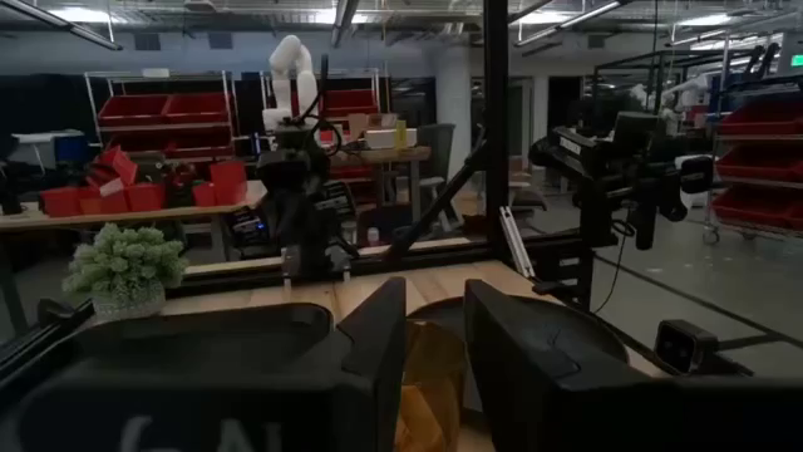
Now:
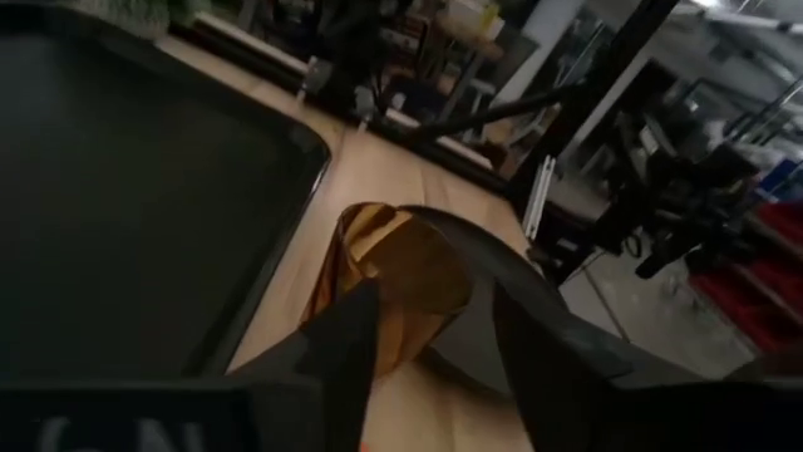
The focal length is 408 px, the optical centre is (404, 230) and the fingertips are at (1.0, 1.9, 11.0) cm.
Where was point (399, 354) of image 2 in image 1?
[447, 427]
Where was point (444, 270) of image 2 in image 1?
[448, 345]
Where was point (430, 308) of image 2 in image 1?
[440, 374]
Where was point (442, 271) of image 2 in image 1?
[444, 344]
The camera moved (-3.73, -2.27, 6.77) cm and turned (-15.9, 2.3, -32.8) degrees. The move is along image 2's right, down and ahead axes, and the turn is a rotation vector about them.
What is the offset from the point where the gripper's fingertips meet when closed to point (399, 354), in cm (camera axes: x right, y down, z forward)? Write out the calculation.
Match in image 1: (447, 427)
Lens distortion: small
Without the rotation = (447, 427) rotated by (15.9, -2.3, 32.8) degrees = (354, 295)
Parallax in y = 295 − 354 = -59 px
Pixels from centre = 295 − 230 = 65 px
Depth = (focal length × move down − pixels from centre × move ahead) ÷ parallax = (408 × (-2.27) − 65 × 6.77) ÷ (-59) = (-926.16 − 440.05) ÷ (-59) = -1366.21 ÷ (-59) = 23.2 cm
Right of the camera = (x − centre x) × depth ÷ focal length = (399 − 404) × 23.2 ÷ 408 = -0.3 cm
Down from the camera = (y − centre y) × depth ÷ focal length = (354 − 230) × 23.2 ÷ 408 = 7.1 cm
From the fingertips = (right, down, depth) − fingertips = (-0.3, 7.1, 23.2) − (1.0, 1.9, 11.0) = (-1.3, 5.2, 12.2) cm
Between the fingers? no
